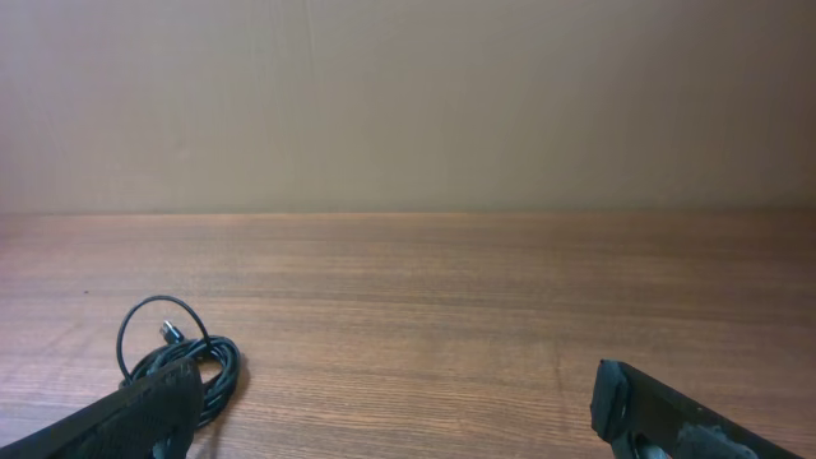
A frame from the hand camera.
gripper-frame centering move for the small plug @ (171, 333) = 22.5 cm left and 18.4 cm down
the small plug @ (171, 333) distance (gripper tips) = 37.9 cm
